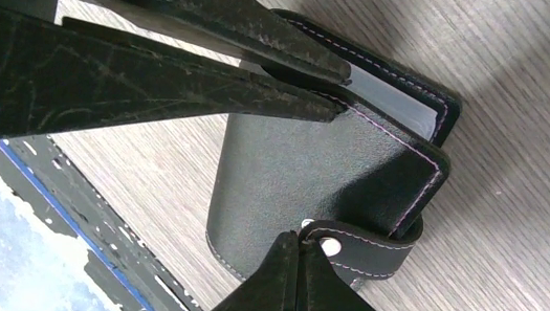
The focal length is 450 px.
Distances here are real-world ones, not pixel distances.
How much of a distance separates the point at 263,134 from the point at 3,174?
0.975ft

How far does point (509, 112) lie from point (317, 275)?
74mm

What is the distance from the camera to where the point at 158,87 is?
0.279 ft

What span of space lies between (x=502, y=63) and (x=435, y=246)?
0.237 ft

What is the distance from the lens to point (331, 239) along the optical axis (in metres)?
0.138

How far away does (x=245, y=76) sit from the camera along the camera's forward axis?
100 mm

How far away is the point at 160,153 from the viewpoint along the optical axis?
237 mm

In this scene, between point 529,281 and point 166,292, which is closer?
point 529,281

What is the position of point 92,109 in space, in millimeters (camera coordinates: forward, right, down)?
(77, -30, -7)

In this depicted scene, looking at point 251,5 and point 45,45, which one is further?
point 251,5

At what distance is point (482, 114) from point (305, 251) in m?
0.066

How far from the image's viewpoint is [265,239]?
0.565ft

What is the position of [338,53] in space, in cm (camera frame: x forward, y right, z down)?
(14.6, 2.1, -3.2)

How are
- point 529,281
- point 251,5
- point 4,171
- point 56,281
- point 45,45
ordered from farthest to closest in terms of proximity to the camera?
point 56,281 → point 4,171 → point 529,281 → point 251,5 → point 45,45

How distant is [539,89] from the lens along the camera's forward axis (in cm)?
11.9

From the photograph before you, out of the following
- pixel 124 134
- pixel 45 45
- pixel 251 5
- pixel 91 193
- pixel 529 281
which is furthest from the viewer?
pixel 91 193

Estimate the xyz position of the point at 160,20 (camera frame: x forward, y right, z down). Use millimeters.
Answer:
(94, -22, -27)

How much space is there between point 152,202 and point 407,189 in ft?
0.585

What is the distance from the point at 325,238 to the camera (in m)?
0.138

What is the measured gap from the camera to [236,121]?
16.5 centimetres

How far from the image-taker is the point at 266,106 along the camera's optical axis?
0.347 feet

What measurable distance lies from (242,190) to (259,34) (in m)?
0.083

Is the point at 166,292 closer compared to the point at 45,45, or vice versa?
the point at 45,45
